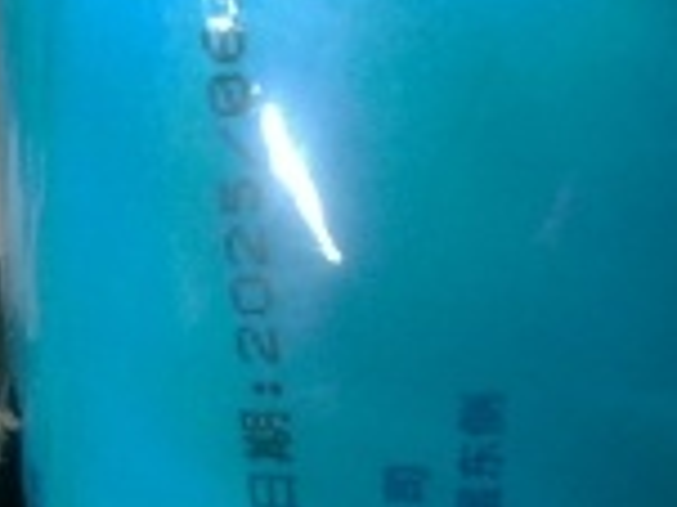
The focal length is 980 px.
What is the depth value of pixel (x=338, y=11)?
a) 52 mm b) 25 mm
a) 52 mm
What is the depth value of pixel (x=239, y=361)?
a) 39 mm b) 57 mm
b) 57 mm
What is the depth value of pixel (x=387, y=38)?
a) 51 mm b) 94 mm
a) 51 mm
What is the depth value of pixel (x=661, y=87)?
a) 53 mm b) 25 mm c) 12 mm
a) 53 mm
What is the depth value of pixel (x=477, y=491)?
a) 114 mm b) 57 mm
b) 57 mm
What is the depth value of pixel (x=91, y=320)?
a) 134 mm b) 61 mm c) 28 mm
b) 61 mm
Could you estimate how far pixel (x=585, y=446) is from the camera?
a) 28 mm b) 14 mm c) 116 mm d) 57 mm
d) 57 mm
